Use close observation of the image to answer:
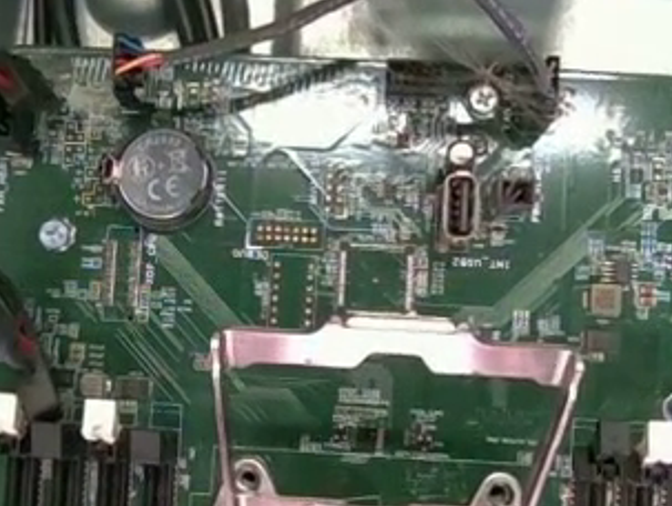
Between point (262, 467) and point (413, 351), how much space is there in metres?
0.063

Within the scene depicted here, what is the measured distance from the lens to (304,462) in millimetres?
191

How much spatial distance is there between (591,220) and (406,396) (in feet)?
0.188

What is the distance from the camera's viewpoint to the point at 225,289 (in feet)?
0.646

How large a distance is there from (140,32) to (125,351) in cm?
8.1

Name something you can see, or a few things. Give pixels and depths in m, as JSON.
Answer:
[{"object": "cpu cover", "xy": [391, 347], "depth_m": 0.143}, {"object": "motherboard", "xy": [668, 274], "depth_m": 0.198}]

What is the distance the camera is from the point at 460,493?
0.190 m

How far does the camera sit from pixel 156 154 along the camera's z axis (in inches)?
7.69

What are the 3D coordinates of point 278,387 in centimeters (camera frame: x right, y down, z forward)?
(-1.3, 3.0, 19.4)

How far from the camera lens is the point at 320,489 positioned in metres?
0.190

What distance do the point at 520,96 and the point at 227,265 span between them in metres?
0.076

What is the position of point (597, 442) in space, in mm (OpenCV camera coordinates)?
(54, 39, 178)

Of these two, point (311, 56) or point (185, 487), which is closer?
point (185, 487)

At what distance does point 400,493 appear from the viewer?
0.624ft

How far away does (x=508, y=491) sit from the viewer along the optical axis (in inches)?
7.47

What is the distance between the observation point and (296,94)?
204mm

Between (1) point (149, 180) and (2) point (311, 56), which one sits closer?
(1) point (149, 180)
